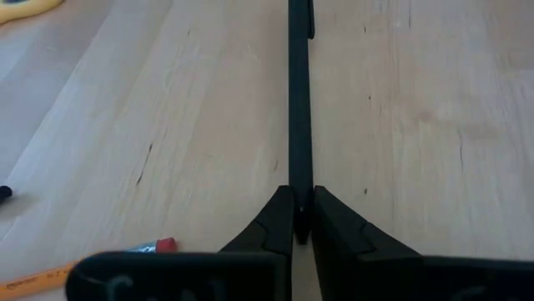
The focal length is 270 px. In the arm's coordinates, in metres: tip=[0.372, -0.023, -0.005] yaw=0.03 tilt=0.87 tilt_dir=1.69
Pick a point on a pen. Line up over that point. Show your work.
Pen: at (299, 99)
Going straight down, the gripper lands at: (294, 203)
Offset right in the image ≈ 0.005 m
Offset up in the image ≈ 0.049 m
Image right, in the arm's axes = (cos(yaw), sin(yaw)) = (cos(0.03), sin(0.03)) = (1.000, 0.030)
Image up, in the arm's axes = (-sin(yaw), cos(yaw)) = (-0.030, 1.000)
Move = offset right × image right + offset up × image up = 0.005 × (1.000, 0.030) + 0.049 × (-0.030, 1.000) = (0.004, 0.049) m
Target = tip + move = (0.372, -0.023) + (0.004, 0.049) = (0.376, 0.026) m
Distance to move = √(0.004² + 0.049²) = 0.049 m
Lined up already (within 0.02 m)? 0.049 ≥ 0.02, so no
